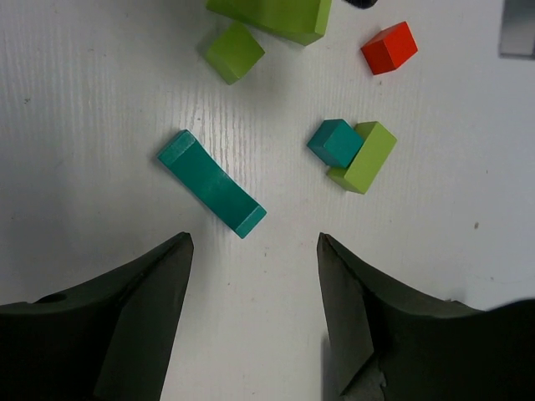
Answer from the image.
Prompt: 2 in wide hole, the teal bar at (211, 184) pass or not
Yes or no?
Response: Yes

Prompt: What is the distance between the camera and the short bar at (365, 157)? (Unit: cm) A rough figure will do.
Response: It's roughly 24 cm from the lens.

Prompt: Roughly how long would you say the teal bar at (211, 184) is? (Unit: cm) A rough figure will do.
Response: Roughly 8 cm at its longest.

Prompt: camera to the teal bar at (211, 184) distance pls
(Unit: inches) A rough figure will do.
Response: Depth: 9 in.

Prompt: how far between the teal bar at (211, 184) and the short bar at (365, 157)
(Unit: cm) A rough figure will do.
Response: My estimate is 11 cm.

